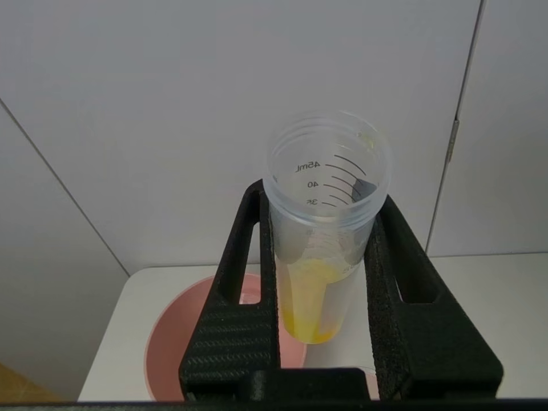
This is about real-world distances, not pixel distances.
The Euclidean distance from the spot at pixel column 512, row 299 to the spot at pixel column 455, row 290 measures 6cm.
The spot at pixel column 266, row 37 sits 28cm from the camera.
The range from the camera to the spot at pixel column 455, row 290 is 41cm.
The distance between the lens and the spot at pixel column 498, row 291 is 40cm.
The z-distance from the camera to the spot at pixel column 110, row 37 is 29cm.
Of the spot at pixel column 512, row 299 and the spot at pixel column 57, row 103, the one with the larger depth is the spot at pixel column 512, row 299.
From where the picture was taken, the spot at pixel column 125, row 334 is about 45cm away.
